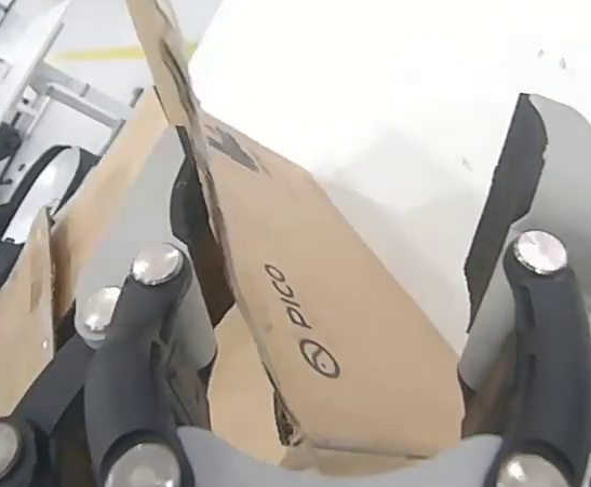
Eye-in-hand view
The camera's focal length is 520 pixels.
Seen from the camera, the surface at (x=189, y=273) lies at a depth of 0.092 metres.
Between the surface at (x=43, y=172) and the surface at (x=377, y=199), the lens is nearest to the surface at (x=377, y=199).
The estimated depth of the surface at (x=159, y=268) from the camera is 0.091 metres.
